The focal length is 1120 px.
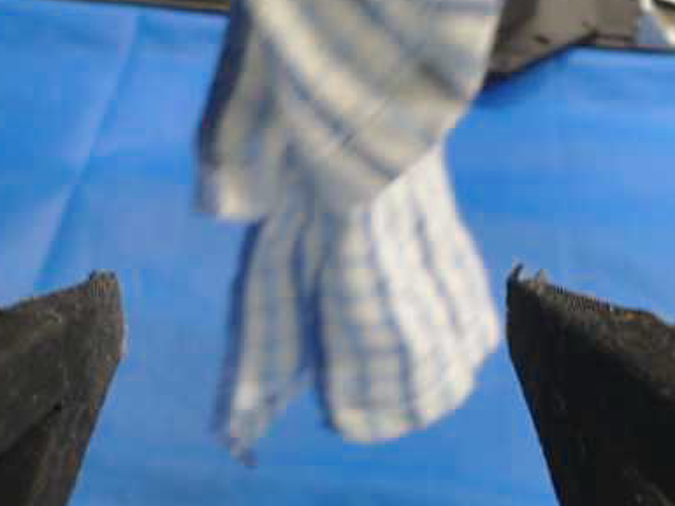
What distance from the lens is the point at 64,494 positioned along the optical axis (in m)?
0.142

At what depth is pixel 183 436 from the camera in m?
0.486

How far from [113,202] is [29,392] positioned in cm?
48.8

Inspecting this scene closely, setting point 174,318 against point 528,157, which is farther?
point 528,157

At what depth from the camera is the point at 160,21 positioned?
74.5 cm

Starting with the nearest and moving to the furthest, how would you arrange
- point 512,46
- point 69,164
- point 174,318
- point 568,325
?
point 568,325 → point 174,318 → point 69,164 → point 512,46

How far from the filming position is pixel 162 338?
530 millimetres

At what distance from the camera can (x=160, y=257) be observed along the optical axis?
57.2 cm

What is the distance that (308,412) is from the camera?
498 millimetres

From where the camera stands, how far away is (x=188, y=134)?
652mm

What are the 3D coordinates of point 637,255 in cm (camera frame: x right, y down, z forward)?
(15.8, 0.1, 59.5)

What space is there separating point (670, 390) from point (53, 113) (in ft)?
1.956

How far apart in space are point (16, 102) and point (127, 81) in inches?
2.71

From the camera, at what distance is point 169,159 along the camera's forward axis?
2.080ft

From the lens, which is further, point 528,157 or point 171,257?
point 528,157

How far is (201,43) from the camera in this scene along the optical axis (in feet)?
2.388

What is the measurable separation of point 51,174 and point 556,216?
280mm

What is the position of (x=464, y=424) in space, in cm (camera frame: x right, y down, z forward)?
(5.7, 7.6, 50.1)

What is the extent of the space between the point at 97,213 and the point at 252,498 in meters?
0.203

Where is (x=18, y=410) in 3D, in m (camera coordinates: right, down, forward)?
(-0.035, 0.017, 0.122)

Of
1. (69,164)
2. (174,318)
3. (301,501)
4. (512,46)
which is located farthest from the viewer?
(512,46)

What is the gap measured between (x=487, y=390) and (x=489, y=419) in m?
0.016

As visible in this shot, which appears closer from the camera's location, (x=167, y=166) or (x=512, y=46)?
(x=167, y=166)
